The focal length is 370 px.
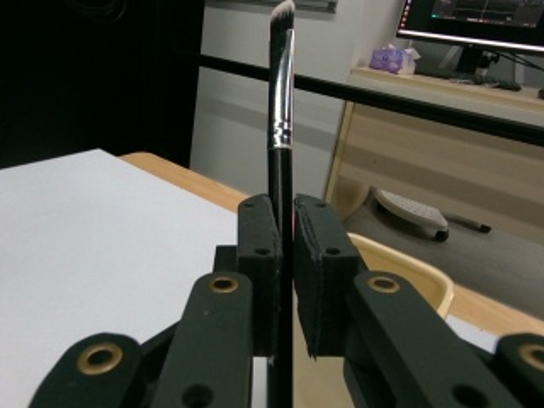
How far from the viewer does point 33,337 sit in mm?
266

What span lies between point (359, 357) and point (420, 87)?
1330 millimetres

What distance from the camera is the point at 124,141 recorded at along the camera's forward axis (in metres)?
1.476

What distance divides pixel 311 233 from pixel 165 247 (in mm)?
343

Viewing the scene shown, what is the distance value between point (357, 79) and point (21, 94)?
110.9 cm

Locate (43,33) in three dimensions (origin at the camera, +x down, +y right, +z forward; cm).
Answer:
(-52.0, -69.4, 107.6)

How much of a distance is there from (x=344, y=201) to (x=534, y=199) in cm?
75.7

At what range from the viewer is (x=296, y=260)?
0.285 feet

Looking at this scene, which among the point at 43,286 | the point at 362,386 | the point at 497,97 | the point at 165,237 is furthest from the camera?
the point at 497,97

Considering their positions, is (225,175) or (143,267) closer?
(143,267)

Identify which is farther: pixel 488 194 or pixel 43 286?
pixel 488 194

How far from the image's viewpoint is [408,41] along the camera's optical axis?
67.12 inches

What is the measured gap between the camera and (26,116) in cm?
111.3

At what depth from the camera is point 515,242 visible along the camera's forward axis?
77.72 inches

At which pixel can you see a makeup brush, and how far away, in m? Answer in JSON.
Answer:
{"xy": [281, 119], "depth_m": 0.092}

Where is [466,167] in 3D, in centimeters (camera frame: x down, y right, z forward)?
(-12.3, 65.0, 127.2)

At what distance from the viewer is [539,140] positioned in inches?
33.79

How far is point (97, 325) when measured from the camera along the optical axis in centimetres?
28.7
